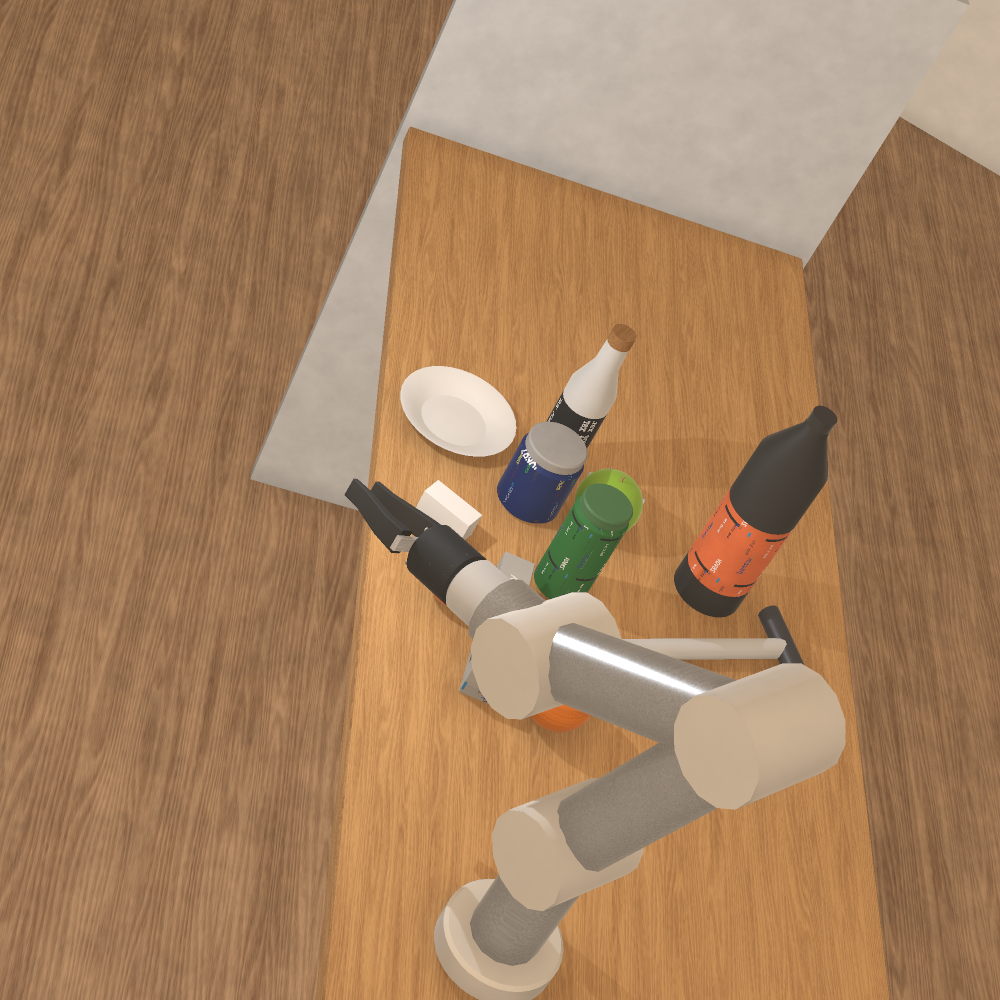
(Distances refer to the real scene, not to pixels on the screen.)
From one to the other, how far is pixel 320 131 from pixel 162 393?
89.2 centimetres

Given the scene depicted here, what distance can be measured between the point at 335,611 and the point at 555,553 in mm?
1013

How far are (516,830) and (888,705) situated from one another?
189.5 centimetres

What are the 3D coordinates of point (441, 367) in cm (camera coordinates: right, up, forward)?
(-7.3, 16.5, 264.5)

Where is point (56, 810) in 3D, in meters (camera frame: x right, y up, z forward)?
(-0.615, -0.431, 2.940)

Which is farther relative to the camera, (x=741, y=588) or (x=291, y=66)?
(x=291, y=66)

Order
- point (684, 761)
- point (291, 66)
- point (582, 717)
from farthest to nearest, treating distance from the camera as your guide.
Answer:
point (291, 66)
point (582, 717)
point (684, 761)

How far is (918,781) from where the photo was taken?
3.62 metres

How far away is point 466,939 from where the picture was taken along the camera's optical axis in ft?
6.76

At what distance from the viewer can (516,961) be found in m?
2.06

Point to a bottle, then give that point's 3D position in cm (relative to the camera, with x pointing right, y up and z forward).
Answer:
(756, 516), at (29.5, -1.9, 243.9)

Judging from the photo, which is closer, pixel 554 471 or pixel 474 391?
pixel 554 471

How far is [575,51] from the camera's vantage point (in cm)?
291.3

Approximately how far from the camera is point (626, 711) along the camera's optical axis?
6.006 ft

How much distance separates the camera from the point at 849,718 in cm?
252.5

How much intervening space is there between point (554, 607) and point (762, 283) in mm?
1232

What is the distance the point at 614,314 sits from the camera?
288.9 centimetres

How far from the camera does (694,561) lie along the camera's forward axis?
8.300ft
